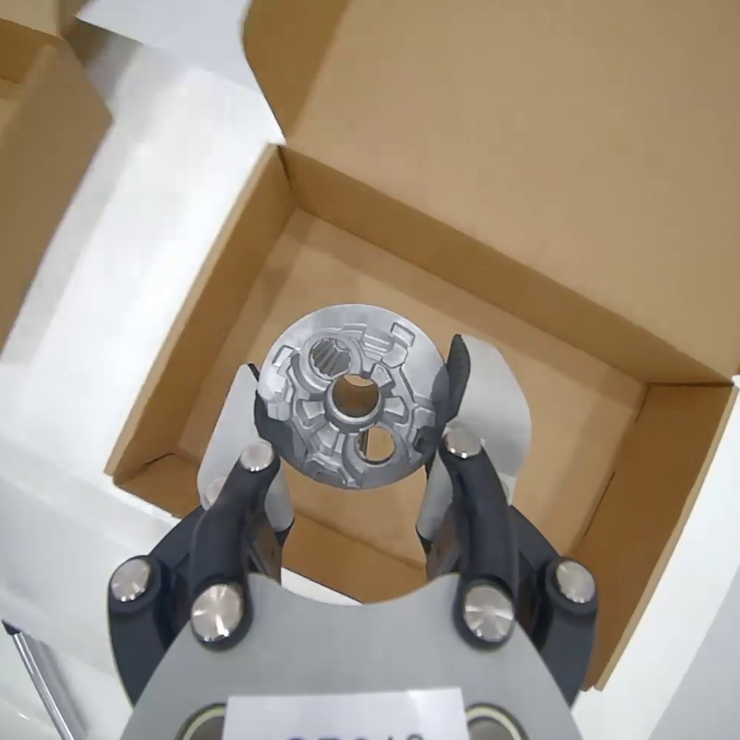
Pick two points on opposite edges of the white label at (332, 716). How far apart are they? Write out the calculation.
Actual size ≈ 3.2 cm
Edge pixels: (225, 716), (465, 716)
Size in the image = 465 - 225 = 240 px
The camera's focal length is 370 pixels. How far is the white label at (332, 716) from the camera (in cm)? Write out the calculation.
Distance from the camera = focal length × actual size / size in the image = 370 × 3.2 / 240 = 4.9 cm
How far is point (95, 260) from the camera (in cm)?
26.3
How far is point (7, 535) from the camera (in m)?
0.255
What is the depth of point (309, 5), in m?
0.145
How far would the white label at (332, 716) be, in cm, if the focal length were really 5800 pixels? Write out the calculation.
Distance from the camera = focal length × actual size / size in the image = 5800 × 3.2 / 240 = 77.3 cm
